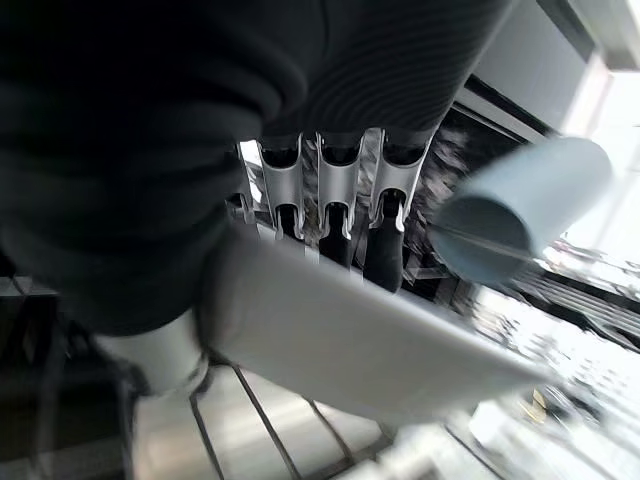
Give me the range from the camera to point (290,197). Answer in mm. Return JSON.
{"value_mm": 135}
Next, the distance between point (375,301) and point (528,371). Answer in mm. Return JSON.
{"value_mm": 55}
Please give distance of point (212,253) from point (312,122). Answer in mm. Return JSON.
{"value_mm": 43}
